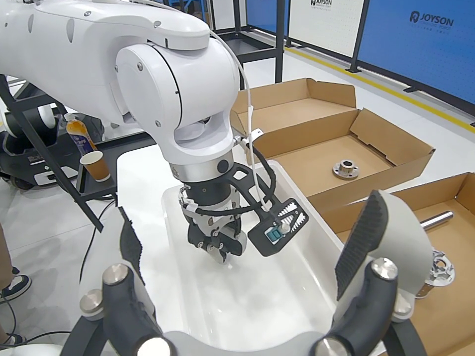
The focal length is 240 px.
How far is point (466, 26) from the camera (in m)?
1.468
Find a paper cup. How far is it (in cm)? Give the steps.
Location: (93, 161)
Edge pixels: (89, 152), (100, 181)
Apparent size = √((100 - 89)² + (181 - 152)²) = 31 px
True size ≈ 11.7 cm
Distance = focal length × true size / apparent size = 240 × 11.7 / 31 = 90.6 cm
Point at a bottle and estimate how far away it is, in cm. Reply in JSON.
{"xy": [75, 127], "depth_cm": 85.3}
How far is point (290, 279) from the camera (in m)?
0.336
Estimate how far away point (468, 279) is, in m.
0.317
